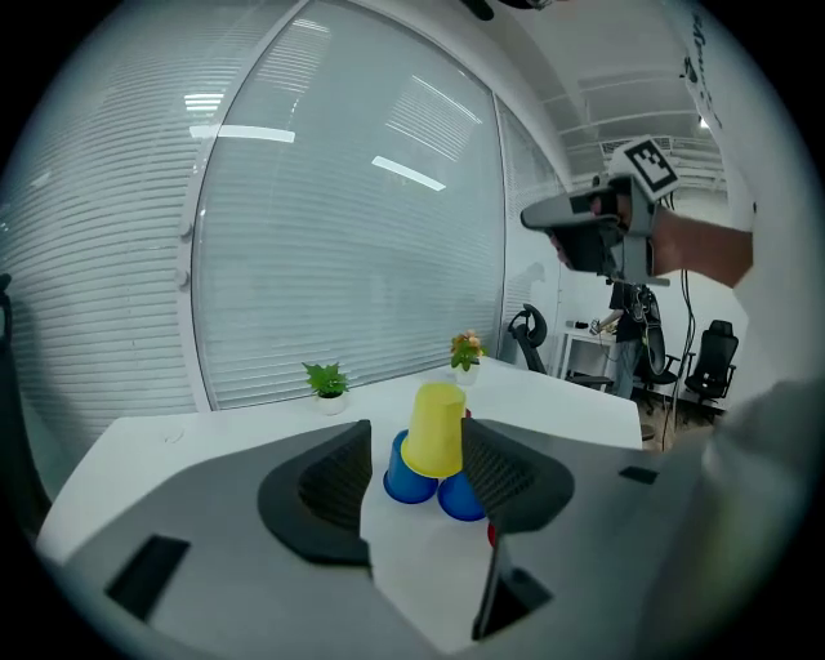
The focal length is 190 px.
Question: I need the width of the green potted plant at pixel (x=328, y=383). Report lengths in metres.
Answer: 0.065 m

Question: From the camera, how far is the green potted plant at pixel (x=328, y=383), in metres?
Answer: 0.351 m

